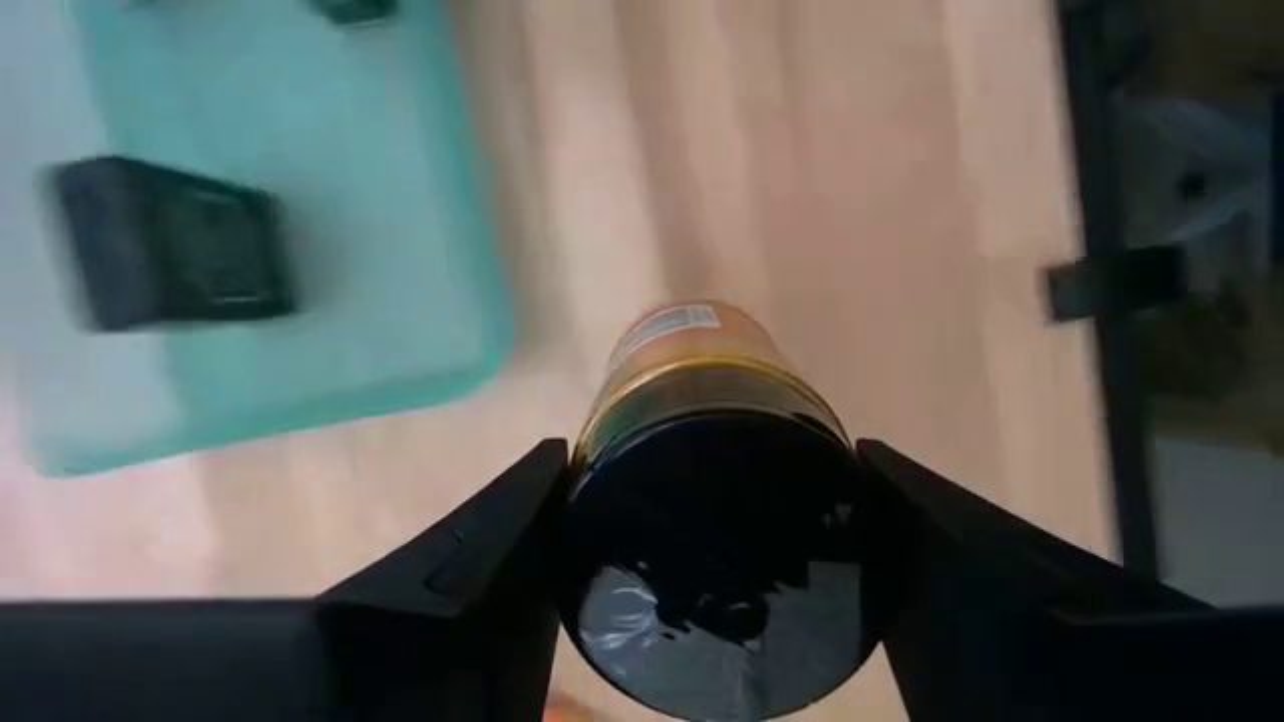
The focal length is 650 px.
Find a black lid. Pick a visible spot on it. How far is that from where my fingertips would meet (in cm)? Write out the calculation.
Where the fingertips would meet: at (707, 480), depth ≈ 11.0 cm
Black lid: at (725, 610), depth ≈ 7.8 cm
Ahead = object depth − fingertip depth = 7.8 − 11.0 = -3.2 cm
Right of the fingertips ≈ -0.1 cm
Down from the fingertips ≈ 1.0 cm
Distance = √(ahead² + right² + down²) = √((-3.2)² + (-0.1)² + 1.0²) = 3.4 cm
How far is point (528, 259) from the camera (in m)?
0.294
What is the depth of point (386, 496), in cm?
30.8
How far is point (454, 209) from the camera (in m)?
0.293
